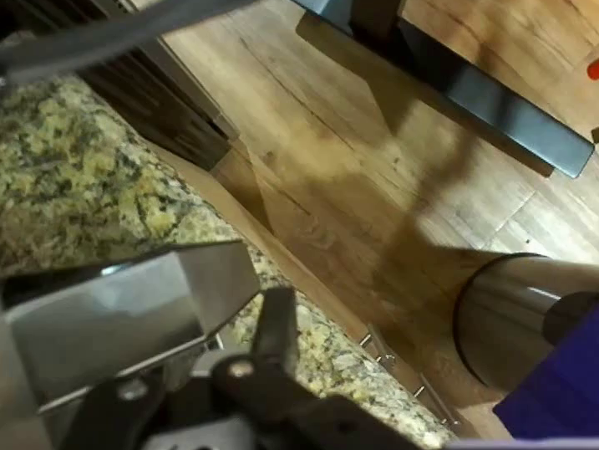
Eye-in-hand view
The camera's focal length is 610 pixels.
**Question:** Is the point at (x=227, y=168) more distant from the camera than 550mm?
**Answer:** Yep.

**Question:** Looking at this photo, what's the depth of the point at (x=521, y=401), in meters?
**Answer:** Approximately 0.590m.

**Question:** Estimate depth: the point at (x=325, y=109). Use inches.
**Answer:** Approximately 49.5in.

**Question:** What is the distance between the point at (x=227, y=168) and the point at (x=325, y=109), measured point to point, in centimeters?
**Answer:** Approximately 23.1cm.

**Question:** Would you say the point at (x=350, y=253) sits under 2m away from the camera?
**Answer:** Yep.

